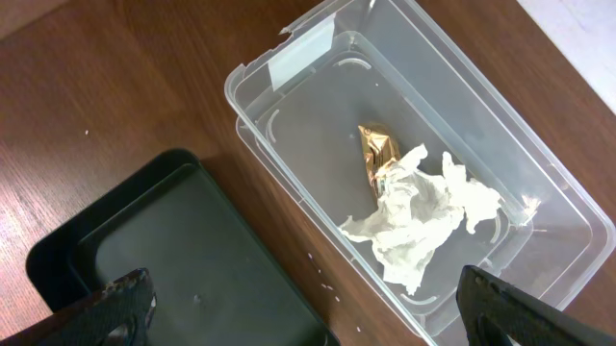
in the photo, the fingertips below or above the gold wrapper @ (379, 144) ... below
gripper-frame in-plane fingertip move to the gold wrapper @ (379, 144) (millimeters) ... right by 75, down by 46
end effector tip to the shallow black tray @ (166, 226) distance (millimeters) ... 286
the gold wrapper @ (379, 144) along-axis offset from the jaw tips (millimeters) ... 240
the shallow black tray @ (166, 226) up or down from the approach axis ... down
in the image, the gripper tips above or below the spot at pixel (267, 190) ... below
